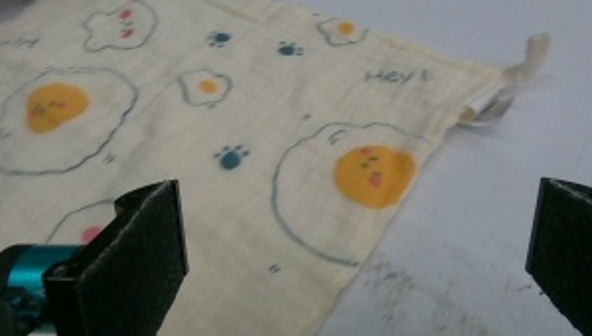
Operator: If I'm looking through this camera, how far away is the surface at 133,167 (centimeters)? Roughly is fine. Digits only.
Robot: 20
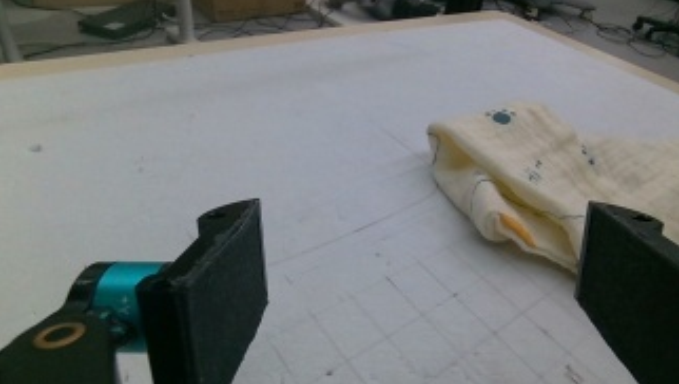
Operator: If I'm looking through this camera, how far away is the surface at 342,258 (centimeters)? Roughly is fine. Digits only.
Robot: 21
